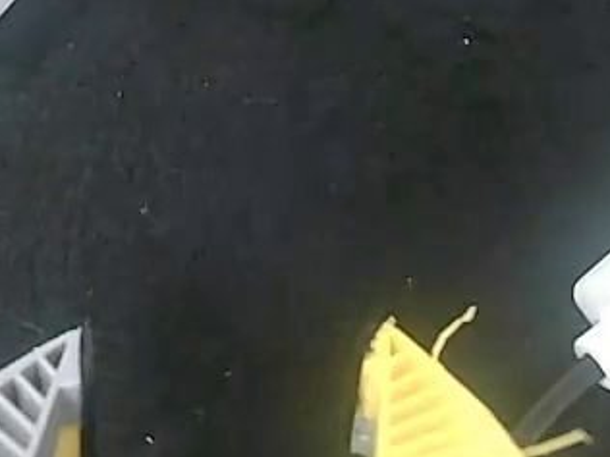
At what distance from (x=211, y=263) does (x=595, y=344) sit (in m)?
0.07

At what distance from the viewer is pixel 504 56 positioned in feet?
0.64

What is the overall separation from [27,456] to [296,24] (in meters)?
0.12

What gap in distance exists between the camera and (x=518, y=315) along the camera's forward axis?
178 mm

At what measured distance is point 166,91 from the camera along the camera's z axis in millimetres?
177

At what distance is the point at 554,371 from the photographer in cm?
17.6

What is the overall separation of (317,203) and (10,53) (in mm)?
69

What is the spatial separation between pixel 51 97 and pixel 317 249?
0.06m

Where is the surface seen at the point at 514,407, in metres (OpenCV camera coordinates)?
(0.039, 0.034, 0.173)

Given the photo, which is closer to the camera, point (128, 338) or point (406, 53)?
point (128, 338)

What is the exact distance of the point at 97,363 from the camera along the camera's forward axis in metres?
0.16

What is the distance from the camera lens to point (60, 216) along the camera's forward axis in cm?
16.4

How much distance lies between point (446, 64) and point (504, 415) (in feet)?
0.24

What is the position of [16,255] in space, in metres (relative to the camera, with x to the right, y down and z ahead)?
(-0.054, 0.005, 0.160)

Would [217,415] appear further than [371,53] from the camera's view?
No

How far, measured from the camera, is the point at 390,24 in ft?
0.63

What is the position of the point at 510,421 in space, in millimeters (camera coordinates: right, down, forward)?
(38, 36, 172)

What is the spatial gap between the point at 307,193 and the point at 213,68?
33 millimetres

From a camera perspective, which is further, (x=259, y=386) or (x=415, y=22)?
(x=415, y=22)

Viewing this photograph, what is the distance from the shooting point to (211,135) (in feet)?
0.58

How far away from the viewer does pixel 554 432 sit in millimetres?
172
